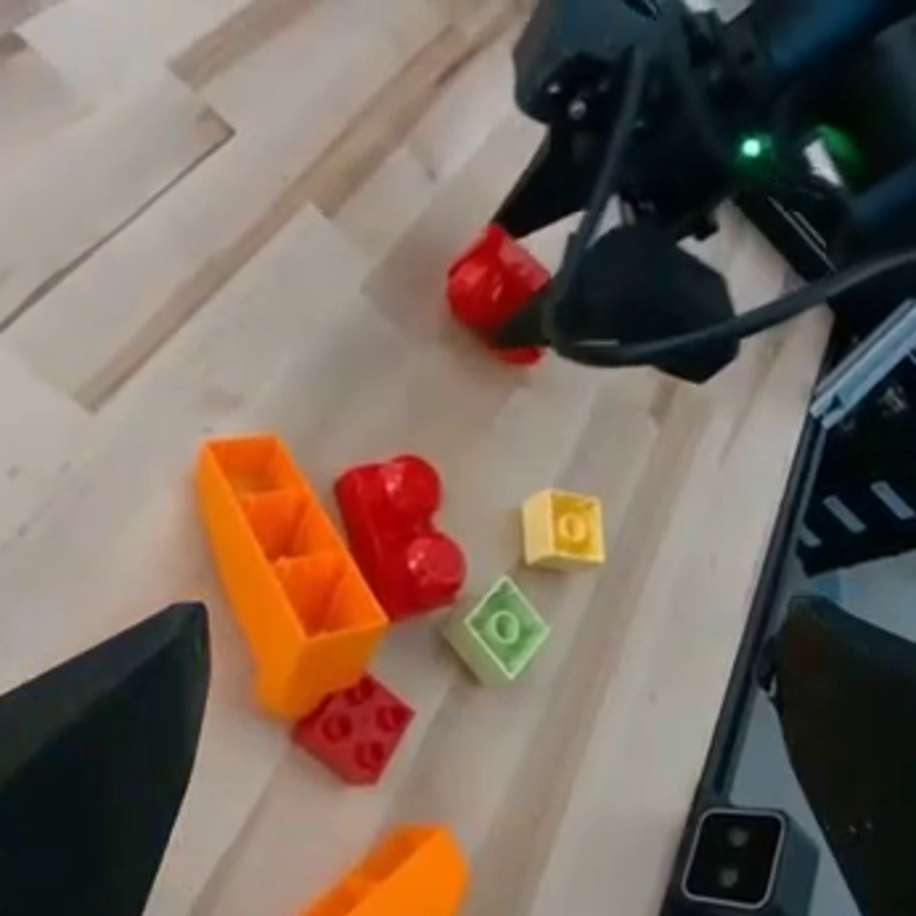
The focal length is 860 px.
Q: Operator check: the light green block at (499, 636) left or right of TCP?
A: Right.
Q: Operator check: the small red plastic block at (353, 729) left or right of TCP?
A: Left.
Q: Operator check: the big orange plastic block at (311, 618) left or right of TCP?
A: Left.
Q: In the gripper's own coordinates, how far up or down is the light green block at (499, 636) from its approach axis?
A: 12.2 cm down.
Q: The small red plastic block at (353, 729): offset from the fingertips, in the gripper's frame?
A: 3.1 cm left, 13.1 cm down, 16.1 cm forward.
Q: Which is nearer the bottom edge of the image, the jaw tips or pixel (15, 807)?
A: Pixel (15, 807).
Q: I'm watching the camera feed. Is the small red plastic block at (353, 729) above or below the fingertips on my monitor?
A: Below.
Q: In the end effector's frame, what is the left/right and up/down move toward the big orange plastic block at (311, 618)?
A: 4.4 cm left, 8.5 cm down.
